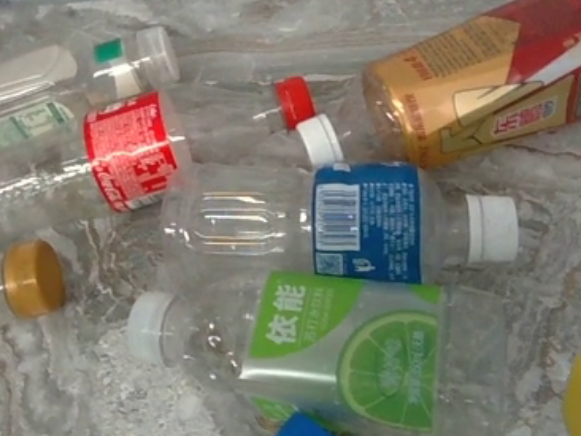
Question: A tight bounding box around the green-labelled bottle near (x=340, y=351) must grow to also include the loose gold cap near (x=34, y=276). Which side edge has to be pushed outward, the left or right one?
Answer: left

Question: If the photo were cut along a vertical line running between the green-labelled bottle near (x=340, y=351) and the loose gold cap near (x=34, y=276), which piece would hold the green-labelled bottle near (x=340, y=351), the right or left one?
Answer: right

